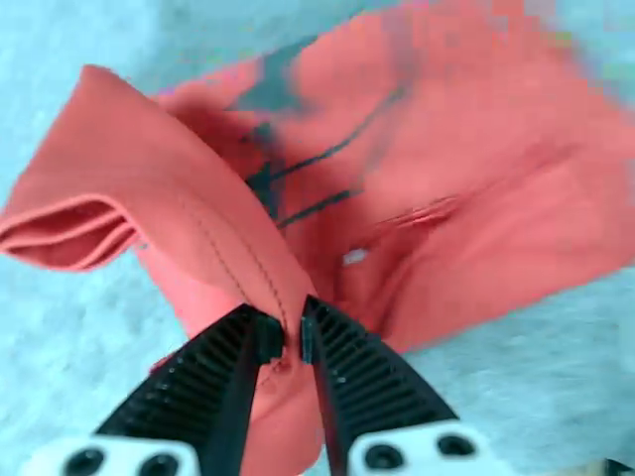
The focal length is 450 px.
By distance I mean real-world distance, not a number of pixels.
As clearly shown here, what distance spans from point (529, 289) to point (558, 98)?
3.25 inches

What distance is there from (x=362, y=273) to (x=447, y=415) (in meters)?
0.118

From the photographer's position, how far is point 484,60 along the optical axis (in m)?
0.189

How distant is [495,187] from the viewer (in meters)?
0.195

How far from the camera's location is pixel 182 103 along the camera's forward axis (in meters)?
0.188

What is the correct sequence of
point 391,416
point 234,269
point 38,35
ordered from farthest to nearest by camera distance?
point 38,35
point 234,269
point 391,416

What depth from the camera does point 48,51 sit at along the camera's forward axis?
184mm

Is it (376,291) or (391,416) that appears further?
(376,291)

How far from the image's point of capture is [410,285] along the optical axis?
7.79 inches

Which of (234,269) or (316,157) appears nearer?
(234,269)

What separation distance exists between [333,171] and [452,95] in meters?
0.060

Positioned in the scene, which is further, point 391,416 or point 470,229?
point 470,229

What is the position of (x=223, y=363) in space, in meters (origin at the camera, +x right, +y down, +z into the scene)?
(-0.018, 0.028, 0.098)

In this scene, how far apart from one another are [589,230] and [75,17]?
9.08 inches

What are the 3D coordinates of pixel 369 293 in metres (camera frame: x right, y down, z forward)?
(0.028, 0.027, 0.198)

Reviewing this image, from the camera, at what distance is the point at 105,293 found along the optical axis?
0.684 ft

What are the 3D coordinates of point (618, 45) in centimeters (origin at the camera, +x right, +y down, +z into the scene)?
(12.9, -7.7, 18.5)

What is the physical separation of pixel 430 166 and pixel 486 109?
0.034 meters

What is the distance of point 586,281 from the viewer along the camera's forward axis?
0.662ft

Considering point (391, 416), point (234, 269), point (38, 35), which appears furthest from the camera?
point (38, 35)

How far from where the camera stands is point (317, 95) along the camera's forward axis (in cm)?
19.0

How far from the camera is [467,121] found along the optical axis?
194mm

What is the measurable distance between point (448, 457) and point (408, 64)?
15.8cm
